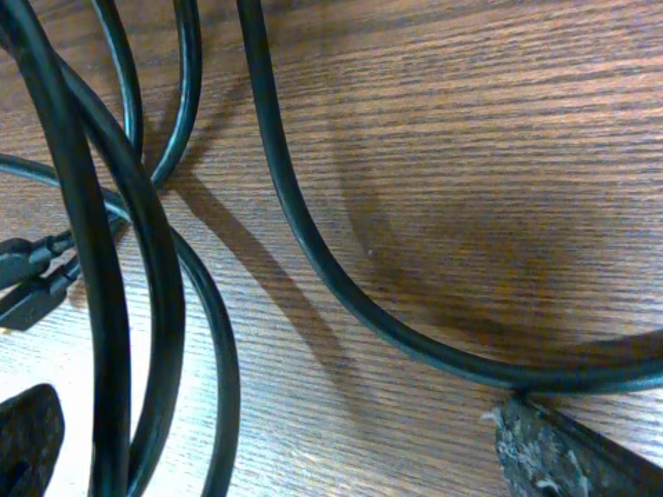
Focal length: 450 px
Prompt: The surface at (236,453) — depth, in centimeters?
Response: The range from the camera to the surface at (236,453) is 13.4 cm.

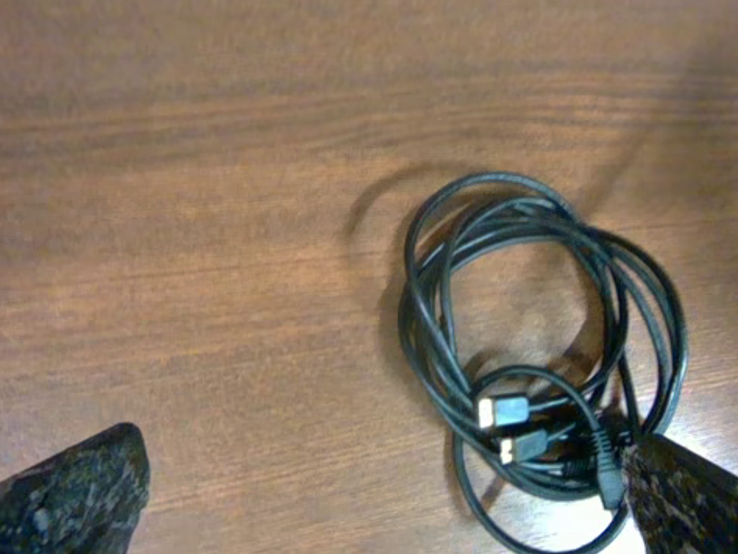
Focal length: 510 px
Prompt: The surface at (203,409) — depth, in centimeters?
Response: The range from the camera to the surface at (203,409) is 25.2 cm.

